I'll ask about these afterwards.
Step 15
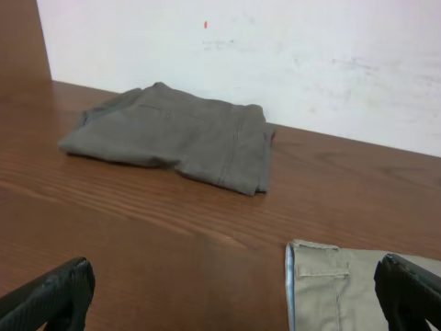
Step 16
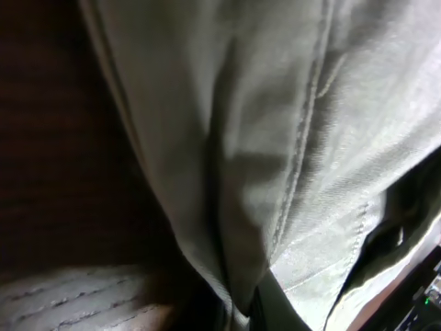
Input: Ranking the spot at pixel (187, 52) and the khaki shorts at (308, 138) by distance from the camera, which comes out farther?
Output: The khaki shorts at (308, 138).
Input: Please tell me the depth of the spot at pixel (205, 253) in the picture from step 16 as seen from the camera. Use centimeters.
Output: 8.2 cm.
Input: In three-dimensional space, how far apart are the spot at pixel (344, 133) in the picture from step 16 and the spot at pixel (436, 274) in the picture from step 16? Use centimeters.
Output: 55.4 cm.
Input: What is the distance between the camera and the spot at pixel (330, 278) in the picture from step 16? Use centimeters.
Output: 15.0 cm.
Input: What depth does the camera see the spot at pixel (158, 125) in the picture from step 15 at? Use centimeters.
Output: 47.1 cm.
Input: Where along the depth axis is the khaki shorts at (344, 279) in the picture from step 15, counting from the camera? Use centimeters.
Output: 26.5 cm.
